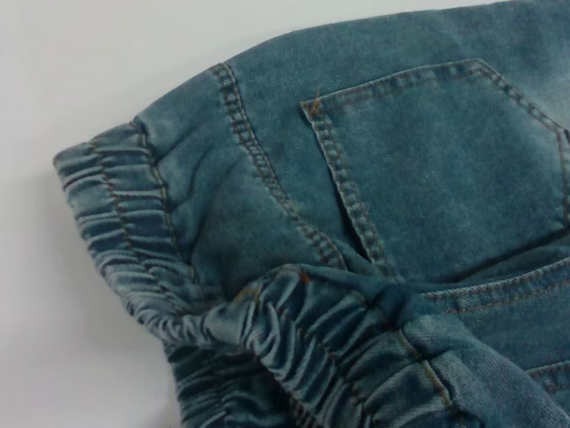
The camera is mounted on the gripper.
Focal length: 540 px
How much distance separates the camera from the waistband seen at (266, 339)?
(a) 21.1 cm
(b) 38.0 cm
(a)

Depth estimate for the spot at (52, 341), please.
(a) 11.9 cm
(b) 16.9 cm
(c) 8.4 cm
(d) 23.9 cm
(d)

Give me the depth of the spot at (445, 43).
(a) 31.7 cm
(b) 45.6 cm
(a)

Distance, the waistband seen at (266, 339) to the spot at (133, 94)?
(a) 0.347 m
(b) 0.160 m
(b)

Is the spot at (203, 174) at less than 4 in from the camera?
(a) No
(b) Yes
(a)

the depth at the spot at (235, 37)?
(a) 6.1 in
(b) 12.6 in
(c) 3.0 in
(b)

